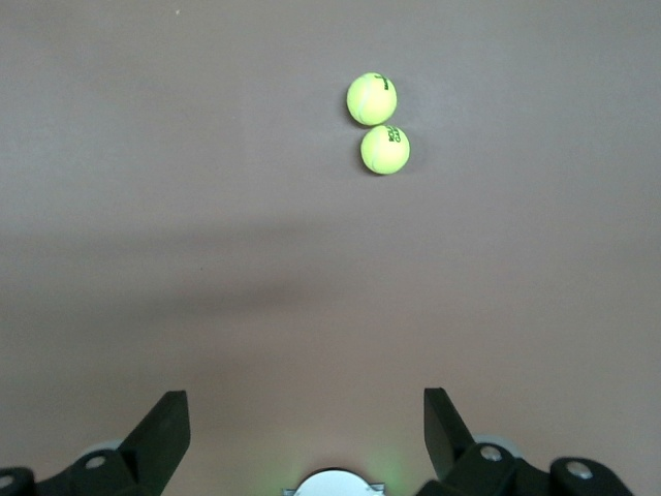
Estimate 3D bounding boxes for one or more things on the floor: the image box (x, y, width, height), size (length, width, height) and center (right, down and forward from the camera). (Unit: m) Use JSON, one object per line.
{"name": "yellow tennis ball", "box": [360, 125, 50, 50], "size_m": [0.064, 0.063, 0.064], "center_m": [0.075, -0.138, 0.565]}

